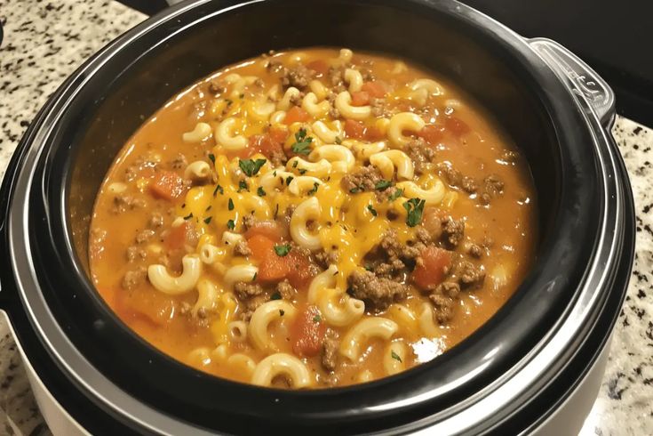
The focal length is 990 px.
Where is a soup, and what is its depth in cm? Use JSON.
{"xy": [314, 219], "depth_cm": 47.3}
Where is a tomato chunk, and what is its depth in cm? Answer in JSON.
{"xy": [307, 332], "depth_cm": 44.3}
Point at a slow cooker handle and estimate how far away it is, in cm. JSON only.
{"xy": [577, 77], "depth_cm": 48.3}
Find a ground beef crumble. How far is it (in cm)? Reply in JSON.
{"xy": [376, 289], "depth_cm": 44.3}
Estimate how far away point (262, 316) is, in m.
0.44
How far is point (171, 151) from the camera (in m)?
0.53
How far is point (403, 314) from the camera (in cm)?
44.6
